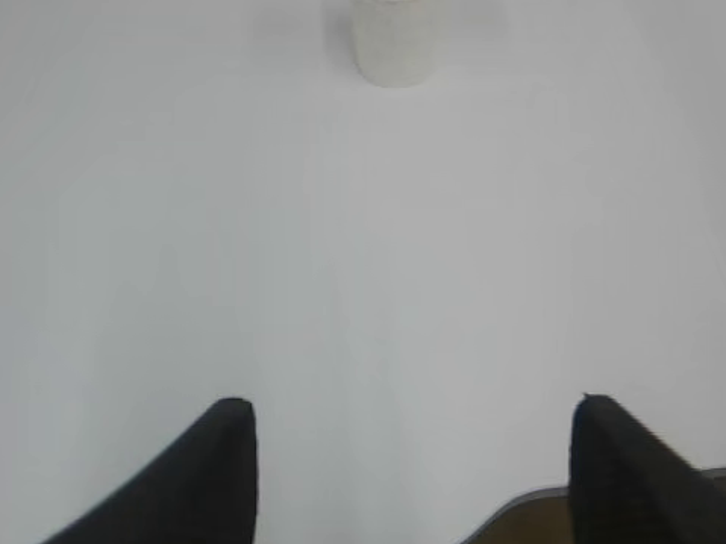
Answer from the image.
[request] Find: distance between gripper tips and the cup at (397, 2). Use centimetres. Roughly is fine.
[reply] 37 centimetres.
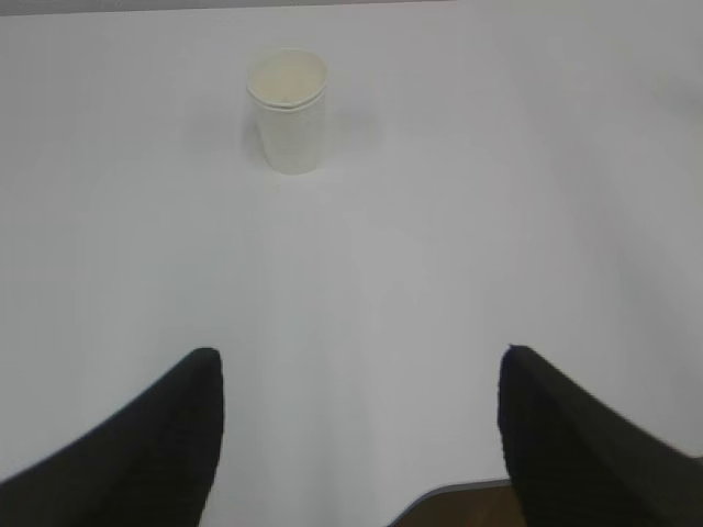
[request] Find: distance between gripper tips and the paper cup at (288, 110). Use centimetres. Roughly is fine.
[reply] 34 centimetres.
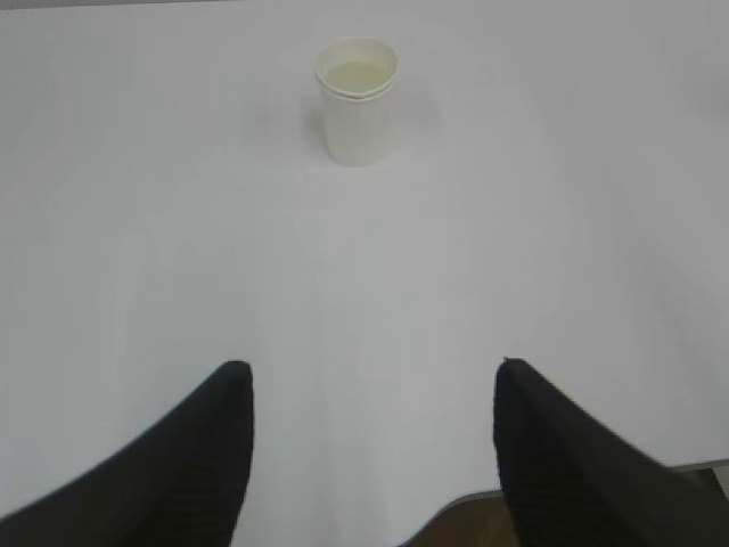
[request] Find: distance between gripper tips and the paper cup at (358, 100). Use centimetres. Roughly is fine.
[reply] 34 centimetres.
